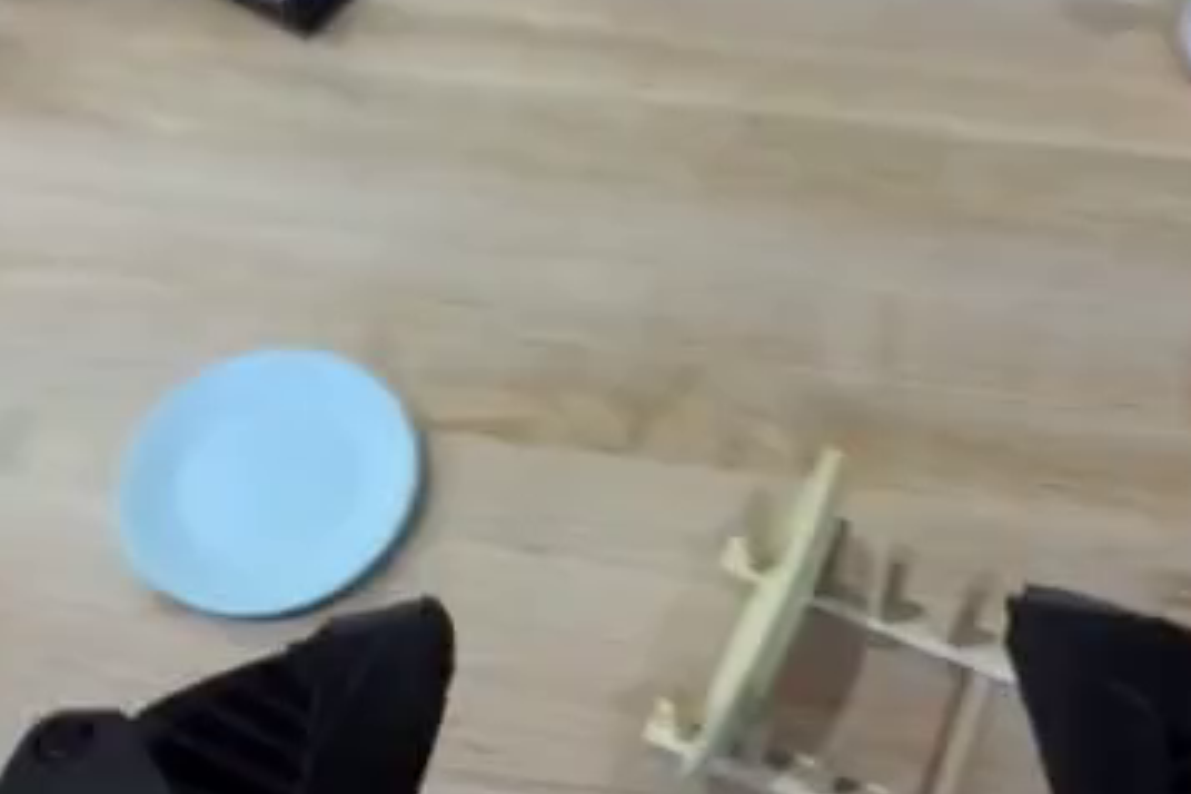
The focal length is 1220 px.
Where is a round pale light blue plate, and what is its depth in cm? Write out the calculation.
Location: (275, 465)
Edge pixels: (121, 483), (418, 483)
Span in pixels = 418 - 121 = 297 px
Actual span ≈ 11.5 cm
Distance = focal length × actual span / span in pixels = 1220 × 11.5 / 297 = 47.2 cm
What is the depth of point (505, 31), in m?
0.57
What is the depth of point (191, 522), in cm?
46.3
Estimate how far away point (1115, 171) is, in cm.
53.7
